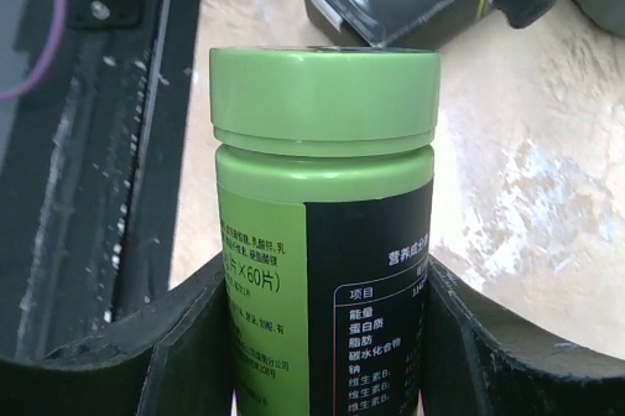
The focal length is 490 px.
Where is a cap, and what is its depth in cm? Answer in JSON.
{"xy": [311, 102], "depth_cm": 8.5}
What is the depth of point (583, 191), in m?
0.346
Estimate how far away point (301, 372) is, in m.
0.102
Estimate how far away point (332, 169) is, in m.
0.089
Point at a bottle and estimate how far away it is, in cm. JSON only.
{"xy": [324, 129], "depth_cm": 8.6}
